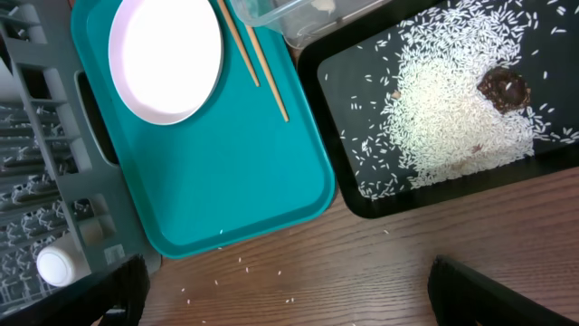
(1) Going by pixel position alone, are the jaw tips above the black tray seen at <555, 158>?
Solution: No.
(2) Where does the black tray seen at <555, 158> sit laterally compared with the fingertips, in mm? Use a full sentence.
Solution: The arm's lateral step to align the jaws with the black tray seen at <555, 158> is 236 mm right.
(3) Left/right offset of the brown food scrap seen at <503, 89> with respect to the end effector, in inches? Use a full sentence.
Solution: Relative to the jaws, the side-to-side position of the brown food scrap seen at <503, 89> is 8 in right.
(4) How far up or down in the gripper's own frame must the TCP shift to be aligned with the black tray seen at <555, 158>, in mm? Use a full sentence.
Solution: The gripper's vertical error to the black tray seen at <555, 158>, expressed in its own frame, is 32 mm down.
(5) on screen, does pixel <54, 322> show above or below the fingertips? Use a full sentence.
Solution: Pixel <54, 322> appears below the fingertips in the picture.
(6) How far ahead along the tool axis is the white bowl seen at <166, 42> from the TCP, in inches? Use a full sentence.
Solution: Depth-wise, along the approach, the white bowl seen at <166, 42> lies in front of the fingers by 14 in.
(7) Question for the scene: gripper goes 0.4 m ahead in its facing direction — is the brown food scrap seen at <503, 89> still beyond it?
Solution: no
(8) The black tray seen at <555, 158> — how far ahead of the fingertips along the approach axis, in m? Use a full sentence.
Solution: Only counting the approach direction, the black tray seen at <555, 158> is forward of the fingertip plane by 0.17 m.
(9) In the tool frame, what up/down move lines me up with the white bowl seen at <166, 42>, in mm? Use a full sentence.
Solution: For the arm to point straight at the white bowl seen at <166, 42>, its up/down shift in the gripper's frame is 55 mm up.
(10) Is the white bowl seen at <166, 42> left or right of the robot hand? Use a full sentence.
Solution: For alignment with the white bowl seen at <166, 42>, the direction of travel is left.
